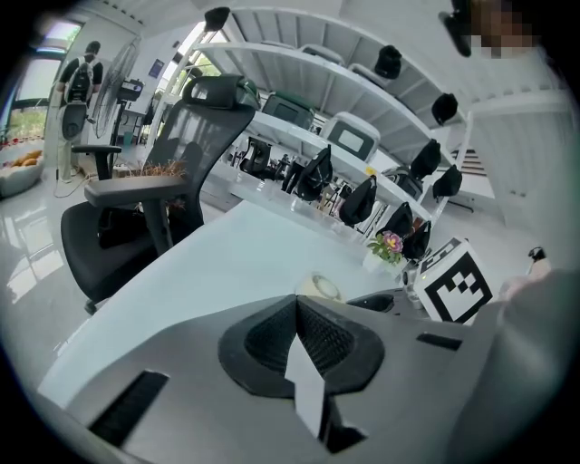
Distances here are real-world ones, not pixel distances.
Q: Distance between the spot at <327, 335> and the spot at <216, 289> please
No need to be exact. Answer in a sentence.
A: That's roughly 144 millimetres.
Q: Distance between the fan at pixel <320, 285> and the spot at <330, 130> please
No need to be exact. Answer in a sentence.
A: That's roughly 753 millimetres.
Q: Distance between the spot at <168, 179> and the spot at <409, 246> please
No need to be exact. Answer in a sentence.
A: That's roughly 1145 millimetres.
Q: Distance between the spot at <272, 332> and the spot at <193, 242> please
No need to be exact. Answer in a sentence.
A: That's roughly 197 millimetres.
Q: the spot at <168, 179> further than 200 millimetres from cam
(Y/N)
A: Y
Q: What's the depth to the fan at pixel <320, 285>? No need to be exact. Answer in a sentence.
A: I'd estimate 183 millimetres.
